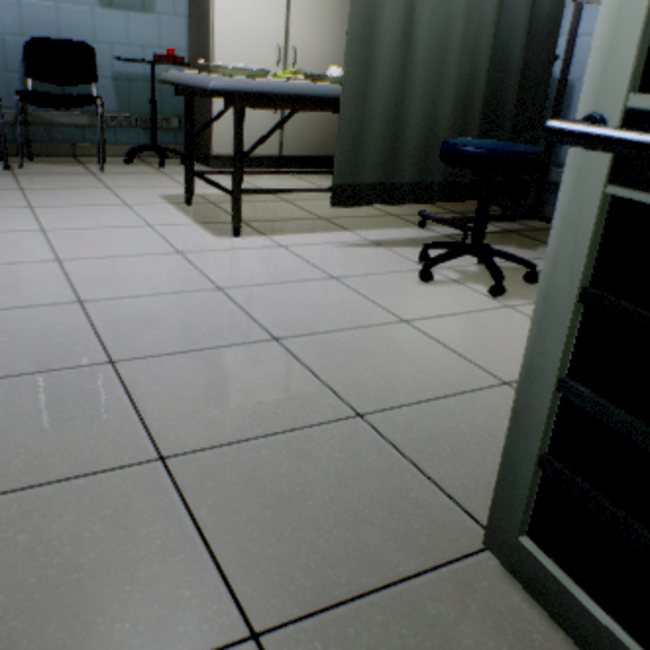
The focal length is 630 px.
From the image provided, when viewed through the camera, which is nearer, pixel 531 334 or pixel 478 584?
pixel 531 334

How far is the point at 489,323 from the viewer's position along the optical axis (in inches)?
89.4

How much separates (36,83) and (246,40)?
1.61 meters

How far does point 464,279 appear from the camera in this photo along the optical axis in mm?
2741

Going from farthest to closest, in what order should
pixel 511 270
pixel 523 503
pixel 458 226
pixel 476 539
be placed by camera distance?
1. pixel 458 226
2. pixel 511 270
3. pixel 476 539
4. pixel 523 503

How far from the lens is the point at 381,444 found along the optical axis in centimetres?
146

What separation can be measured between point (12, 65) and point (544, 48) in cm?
368

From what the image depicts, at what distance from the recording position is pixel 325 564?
109 centimetres

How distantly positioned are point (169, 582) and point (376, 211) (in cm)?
321

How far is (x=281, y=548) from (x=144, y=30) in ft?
15.9

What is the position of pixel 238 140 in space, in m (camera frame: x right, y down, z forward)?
(-0.40, -0.86, 2.93)

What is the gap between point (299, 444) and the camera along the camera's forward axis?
143 centimetres

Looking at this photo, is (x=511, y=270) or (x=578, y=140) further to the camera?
(x=511, y=270)

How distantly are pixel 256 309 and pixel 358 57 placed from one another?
135cm

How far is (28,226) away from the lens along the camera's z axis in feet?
9.74

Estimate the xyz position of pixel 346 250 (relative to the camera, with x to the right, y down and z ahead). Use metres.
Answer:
(0.11, -0.36, 3.04)

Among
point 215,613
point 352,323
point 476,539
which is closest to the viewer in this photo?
point 215,613

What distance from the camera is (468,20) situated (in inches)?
121

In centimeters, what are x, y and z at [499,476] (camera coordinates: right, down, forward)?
(30, 26, 109)

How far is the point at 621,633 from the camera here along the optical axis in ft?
2.93

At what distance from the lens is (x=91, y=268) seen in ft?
8.14

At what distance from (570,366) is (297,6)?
466cm
